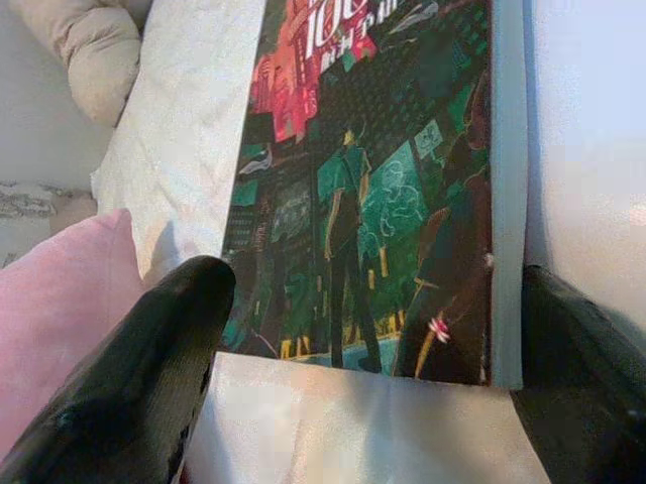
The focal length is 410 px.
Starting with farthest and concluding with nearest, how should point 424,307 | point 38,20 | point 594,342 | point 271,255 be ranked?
1. point 38,20
2. point 271,255
3. point 424,307
4. point 594,342

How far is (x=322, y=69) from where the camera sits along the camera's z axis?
16.4cm

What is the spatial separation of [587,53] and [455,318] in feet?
0.22

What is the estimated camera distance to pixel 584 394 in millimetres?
67

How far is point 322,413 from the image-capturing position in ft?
0.45

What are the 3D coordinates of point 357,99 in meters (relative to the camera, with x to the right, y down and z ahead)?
(0.011, -0.050, 0.140)

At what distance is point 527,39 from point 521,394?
3.45 inches

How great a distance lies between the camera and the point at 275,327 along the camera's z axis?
0.15 m

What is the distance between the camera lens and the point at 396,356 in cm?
9.9

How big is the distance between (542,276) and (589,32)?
5.9 centimetres

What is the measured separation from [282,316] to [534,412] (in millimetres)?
90

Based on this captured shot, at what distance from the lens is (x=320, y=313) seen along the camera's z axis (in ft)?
0.43

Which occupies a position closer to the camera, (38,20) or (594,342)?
(594,342)

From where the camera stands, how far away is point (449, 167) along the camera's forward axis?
95 mm

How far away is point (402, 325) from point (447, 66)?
0.222 feet

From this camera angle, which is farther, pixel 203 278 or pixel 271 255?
pixel 271 255

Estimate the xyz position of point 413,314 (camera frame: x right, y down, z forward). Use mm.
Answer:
(20, 16, 95)

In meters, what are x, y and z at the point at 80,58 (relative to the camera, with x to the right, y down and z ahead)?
(-0.465, -0.351, 0.761)

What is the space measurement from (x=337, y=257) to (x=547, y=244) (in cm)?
5.9

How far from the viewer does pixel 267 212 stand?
0.18 metres

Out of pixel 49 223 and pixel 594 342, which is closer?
pixel 594 342

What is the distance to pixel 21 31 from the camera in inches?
32.29

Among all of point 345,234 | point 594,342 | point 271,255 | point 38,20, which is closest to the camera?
point 594,342
